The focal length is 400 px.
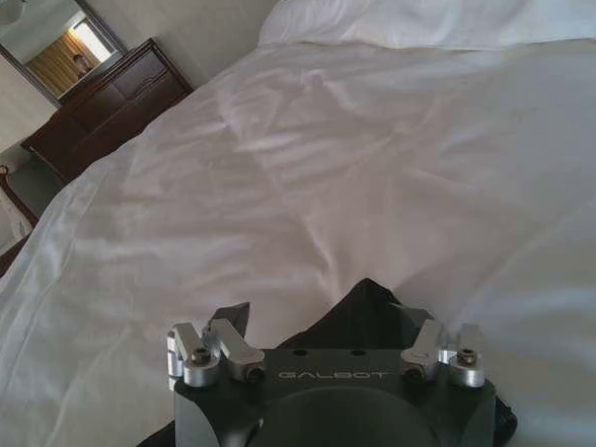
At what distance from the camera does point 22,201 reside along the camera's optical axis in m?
2.62

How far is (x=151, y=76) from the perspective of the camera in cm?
275.7

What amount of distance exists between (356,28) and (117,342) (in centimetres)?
61.0

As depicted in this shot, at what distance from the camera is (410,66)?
1.619 feet

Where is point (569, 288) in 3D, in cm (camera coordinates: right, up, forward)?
(12.5, -3.0, 18.0)

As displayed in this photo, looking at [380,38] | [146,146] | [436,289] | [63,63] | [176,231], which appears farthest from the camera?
[63,63]

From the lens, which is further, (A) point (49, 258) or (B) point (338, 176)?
(A) point (49, 258)

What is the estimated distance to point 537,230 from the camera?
8.24 inches

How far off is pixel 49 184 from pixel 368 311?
335.3cm

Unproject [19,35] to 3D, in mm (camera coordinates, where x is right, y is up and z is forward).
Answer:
(-1978, 1335, 2814)

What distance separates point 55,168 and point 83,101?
1.763ft

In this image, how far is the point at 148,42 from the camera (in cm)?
266.1

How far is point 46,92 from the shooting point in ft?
9.74

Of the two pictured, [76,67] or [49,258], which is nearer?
[49,258]

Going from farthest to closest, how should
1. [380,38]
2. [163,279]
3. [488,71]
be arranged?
[380,38] > [163,279] > [488,71]

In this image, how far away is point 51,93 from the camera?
2984mm

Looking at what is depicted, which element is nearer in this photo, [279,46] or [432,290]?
[432,290]

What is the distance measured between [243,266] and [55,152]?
117.78 inches

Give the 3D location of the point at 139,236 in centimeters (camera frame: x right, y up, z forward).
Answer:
(-23.5, -2.0, 59.0)

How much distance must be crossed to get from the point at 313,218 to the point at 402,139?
0.357ft

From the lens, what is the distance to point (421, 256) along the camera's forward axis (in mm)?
246

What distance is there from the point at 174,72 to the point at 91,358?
2.73 metres

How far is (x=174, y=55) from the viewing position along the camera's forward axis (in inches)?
123.60
